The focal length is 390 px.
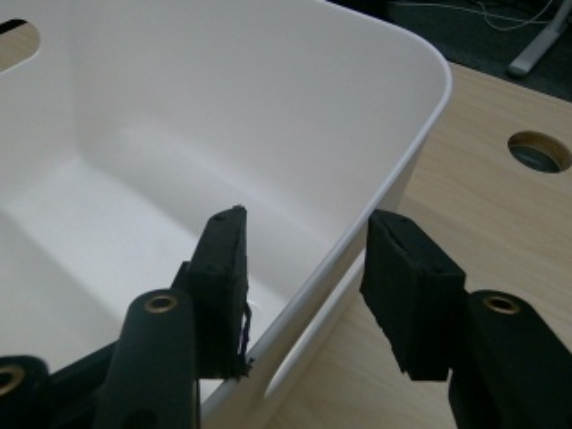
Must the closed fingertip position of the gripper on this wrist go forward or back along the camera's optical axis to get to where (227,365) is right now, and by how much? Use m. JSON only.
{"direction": "back", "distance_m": 0.037}

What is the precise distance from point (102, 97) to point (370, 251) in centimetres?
28.0

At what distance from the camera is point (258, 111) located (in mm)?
253

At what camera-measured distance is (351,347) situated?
228 mm

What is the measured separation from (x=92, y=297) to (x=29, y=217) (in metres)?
0.092

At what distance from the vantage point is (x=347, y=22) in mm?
193

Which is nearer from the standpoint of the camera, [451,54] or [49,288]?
[49,288]

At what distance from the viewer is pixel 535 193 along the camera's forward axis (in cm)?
30.3

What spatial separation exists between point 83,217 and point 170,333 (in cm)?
25.6

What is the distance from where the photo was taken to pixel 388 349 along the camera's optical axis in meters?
0.228

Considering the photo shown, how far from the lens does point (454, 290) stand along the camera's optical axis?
7.2 centimetres

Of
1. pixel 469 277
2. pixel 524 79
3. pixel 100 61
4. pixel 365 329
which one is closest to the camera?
pixel 365 329

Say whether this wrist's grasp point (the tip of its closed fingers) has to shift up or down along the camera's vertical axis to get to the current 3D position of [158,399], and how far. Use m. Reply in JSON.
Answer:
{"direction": "down", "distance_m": 0.017}

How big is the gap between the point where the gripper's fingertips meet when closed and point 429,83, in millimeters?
115

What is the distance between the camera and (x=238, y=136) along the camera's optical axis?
27.5 centimetres

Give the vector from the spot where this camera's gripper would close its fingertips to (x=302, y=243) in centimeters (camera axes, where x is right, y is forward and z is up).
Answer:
(0.6, 14.9, -1.3)

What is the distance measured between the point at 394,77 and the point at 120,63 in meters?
0.201

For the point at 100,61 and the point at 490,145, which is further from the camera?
the point at 490,145

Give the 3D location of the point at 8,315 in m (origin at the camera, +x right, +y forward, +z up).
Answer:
(-0.169, 0.229, -0.062)

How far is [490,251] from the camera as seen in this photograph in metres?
0.271

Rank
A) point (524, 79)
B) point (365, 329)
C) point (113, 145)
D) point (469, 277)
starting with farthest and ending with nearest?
point (524, 79)
point (113, 145)
point (469, 277)
point (365, 329)

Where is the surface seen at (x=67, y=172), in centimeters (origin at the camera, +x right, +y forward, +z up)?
(-17.4, 30.1, 3.3)

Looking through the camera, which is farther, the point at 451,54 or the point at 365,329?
the point at 451,54

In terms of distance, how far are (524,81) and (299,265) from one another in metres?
1.610

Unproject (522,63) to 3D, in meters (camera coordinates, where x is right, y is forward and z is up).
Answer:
(0.888, 1.479, 0.568)

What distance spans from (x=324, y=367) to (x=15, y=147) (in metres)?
0.255

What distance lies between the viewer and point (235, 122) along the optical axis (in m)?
0.269
